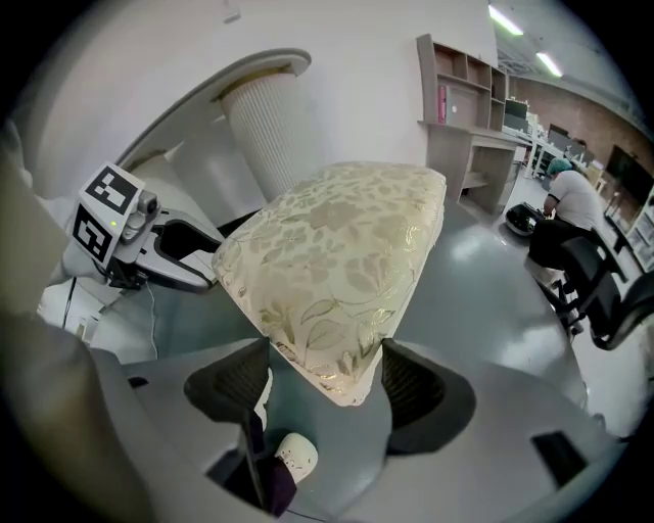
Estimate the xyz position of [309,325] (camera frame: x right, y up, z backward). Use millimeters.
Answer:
(-11, -38, -93)

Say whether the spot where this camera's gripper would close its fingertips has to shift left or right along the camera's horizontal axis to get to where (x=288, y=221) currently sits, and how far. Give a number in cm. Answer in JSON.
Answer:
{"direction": "left", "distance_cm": 2.9}

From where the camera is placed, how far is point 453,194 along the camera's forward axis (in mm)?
798

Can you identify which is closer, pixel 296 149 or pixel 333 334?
pixel 333 334

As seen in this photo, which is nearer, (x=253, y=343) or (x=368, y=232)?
(x=253, y=343)

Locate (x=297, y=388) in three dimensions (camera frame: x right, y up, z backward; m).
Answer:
(-0.084, -0.375, -0.387)

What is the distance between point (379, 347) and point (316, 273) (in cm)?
6.3

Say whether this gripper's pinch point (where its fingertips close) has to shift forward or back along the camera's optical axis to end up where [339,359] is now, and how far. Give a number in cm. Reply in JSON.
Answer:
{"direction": "back", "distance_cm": 2.7}

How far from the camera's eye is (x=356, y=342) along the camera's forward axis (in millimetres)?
82

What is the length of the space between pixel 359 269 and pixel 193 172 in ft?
3.895

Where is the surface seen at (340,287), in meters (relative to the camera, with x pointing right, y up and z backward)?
(0.010, -0.015, -0.100)

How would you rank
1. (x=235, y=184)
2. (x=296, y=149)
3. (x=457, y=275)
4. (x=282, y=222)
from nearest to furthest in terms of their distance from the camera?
1. (x=282, y=222)
2. (x=296, y=149)
3. (x=457, y=275)
4. (x=235, y=184)

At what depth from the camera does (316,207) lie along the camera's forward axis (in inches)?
5.84

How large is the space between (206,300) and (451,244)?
1.237 m

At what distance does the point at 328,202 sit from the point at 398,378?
150 millimetres

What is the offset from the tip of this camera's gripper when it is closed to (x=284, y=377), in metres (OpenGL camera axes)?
(-0.123, -0.305, -0.309)

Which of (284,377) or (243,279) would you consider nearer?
(243,279)

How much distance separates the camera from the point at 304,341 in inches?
3.53

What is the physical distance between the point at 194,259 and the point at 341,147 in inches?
41.09

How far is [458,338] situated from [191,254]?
1143 millimetres

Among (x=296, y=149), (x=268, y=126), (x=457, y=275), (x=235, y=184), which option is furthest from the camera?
(x=235, y=184)

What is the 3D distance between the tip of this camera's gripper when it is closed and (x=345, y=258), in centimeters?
6.1

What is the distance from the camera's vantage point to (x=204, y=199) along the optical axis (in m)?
0.852

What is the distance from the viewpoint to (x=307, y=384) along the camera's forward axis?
0.390 meters

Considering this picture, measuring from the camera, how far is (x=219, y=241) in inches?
8.09

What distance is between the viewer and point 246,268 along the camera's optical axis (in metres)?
0.124

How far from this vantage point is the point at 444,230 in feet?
2.098
